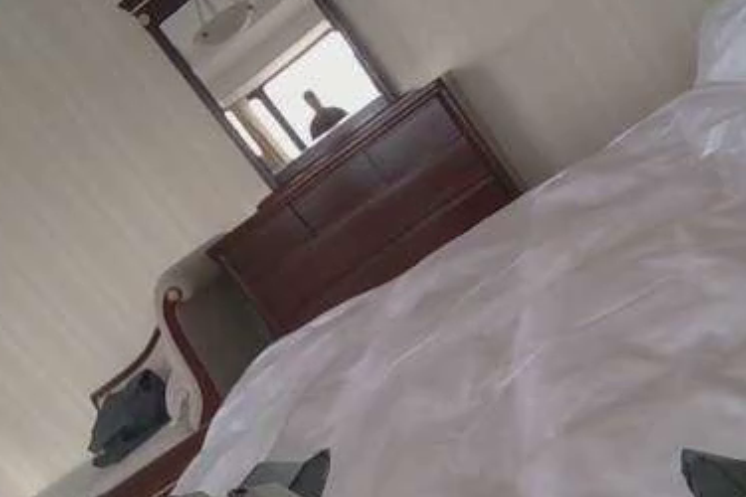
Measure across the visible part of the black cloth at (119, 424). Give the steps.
True size ~ 40.1 cm
Opposite edges: (89, 448), (163, 391)
Size in pixels = sqrt((163 - 89)**2 + (448 - 391)**2) = 93 px
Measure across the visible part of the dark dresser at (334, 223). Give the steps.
True size ~ 110.4 cm
Opposite edges: (242, 284), (476, 131)
Size in pixels = sqrt((476 - 242)**2 + (284 - 131)**2) = 280 px
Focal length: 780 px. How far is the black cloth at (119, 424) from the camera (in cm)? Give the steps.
Depth = focal length * true size / size in pixels = 780 * 40.1 / 93 = 336.3 cm
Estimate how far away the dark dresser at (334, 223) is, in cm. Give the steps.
Depth = focal length * true size / size in pixels = 780 * 110.4 / 280 = 307.5 cm
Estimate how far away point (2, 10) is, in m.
3.25
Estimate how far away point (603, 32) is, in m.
3.19
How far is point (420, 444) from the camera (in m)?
0.75
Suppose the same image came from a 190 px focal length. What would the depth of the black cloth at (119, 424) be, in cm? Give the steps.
Depth = focal length * true size / size in pixels = 190 * 40.1 / 93 = 81.9 cm
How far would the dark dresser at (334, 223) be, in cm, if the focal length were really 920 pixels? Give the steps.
Depth = focal length * true size / size in pixels = 920 * 110.4 / 280 = 362.7 cm
